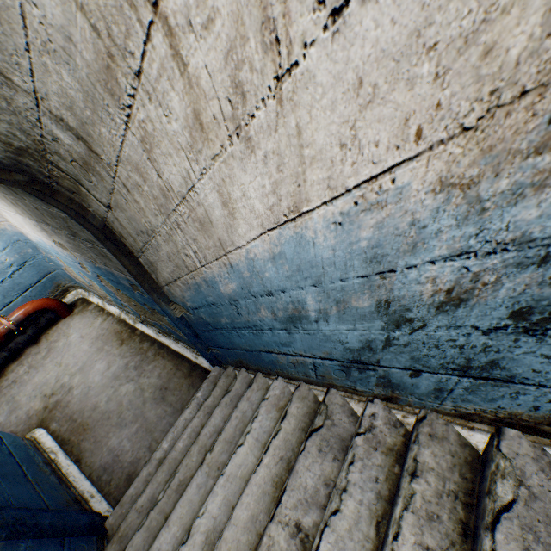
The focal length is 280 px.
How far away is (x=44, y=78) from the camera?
32.3 inches

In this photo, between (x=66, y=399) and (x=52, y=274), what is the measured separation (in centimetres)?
208

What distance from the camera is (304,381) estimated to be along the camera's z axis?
2.03 meters

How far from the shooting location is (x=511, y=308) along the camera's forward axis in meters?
0.67

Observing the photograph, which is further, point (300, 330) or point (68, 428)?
point (68, 428)

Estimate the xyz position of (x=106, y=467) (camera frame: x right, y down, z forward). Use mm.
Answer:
(-1806, 2054, 2941)

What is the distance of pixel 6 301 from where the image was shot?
4102 mm

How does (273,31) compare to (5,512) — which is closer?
(273,31)

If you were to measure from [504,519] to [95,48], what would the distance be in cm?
184

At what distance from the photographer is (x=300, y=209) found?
2.61ft

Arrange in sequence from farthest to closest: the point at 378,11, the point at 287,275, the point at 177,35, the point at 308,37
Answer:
the point at 287,275
the point at 177,35
the point at 308,37
the point at 378,11

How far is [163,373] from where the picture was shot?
356cm

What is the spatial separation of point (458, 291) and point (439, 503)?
95 cm

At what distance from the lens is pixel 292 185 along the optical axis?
0.75m

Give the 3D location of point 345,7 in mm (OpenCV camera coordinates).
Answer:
(110, -421, 432)

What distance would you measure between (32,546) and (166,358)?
2.02 meters

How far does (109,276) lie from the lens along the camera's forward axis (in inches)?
114

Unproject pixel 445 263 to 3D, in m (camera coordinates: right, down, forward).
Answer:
(0.42, -0.03, 0.68)

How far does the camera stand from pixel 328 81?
0.52 meters

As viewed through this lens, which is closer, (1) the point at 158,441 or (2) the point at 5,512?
(2) the point at 5,512

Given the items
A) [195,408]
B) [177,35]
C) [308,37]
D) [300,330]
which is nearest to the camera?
[308,37]

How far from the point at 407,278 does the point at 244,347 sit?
1648 mm

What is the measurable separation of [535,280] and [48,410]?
4856 mm
